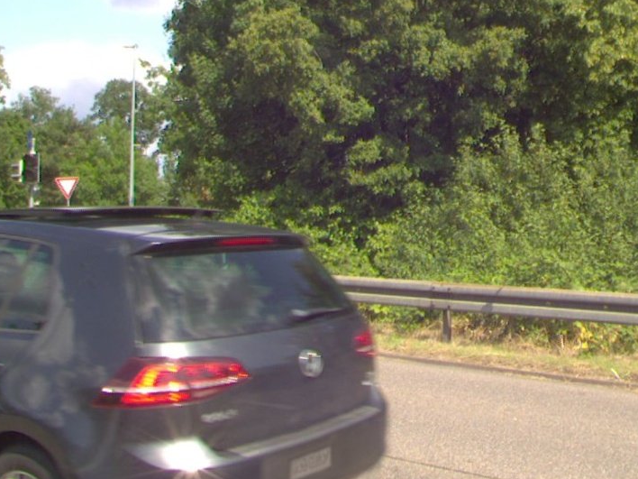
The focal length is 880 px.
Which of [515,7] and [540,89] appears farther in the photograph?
[540,89]

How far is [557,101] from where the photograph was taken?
24.5 meters

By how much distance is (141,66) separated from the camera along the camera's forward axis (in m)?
45.2

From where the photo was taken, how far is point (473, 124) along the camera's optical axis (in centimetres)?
2231

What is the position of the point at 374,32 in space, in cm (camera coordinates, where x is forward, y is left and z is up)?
(2157, -137, 493)

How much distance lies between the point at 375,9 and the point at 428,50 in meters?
2.36

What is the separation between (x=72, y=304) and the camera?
11.4ft

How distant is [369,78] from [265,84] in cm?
261

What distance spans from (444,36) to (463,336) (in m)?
11.5

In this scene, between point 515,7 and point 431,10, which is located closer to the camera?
point 515,7

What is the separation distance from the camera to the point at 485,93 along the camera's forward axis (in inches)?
914

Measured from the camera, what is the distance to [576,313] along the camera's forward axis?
916 centimetres

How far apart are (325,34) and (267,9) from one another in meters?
3.85

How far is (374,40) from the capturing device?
21395mm

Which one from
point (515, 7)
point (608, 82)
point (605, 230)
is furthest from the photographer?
point (608, 82)

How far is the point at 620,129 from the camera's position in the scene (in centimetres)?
2329

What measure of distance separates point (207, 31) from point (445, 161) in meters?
12.1

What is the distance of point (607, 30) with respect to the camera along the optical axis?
73.3 feet

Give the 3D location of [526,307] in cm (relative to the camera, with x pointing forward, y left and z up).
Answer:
(957, -228, -71)

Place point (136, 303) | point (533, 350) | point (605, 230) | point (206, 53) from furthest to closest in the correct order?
point (206, 53) → point (605, 230) → point (533, 350) → point (136, 303)

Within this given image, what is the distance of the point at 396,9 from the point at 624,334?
511 inches

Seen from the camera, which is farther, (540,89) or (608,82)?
(540,89)

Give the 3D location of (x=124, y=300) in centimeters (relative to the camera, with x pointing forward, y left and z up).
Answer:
(329, 69, -21)
